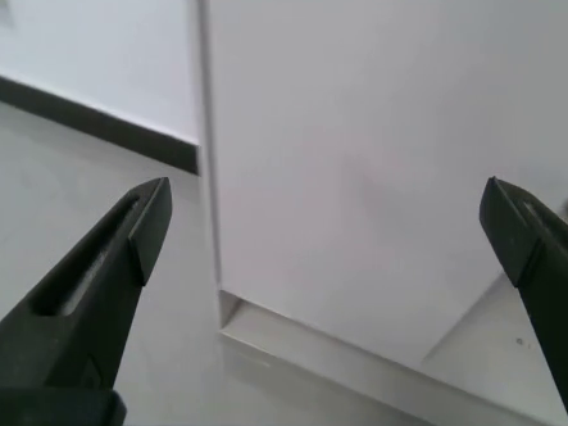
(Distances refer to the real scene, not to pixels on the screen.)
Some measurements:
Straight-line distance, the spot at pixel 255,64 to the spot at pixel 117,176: 607 mm.
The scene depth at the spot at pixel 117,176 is 805 mm.
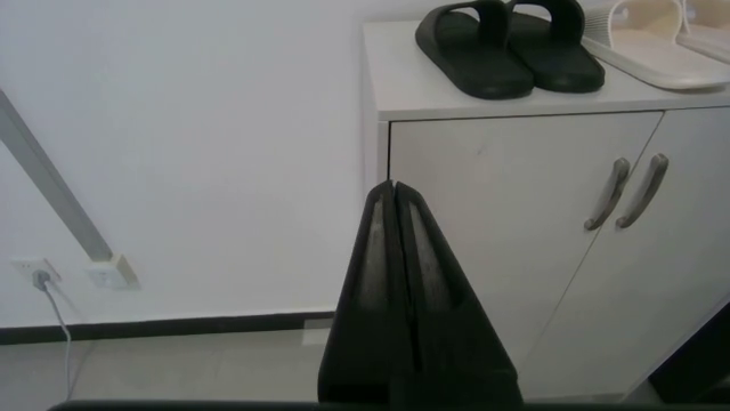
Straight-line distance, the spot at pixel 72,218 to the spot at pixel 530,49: 844 mm.
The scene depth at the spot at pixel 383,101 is 332 mm.
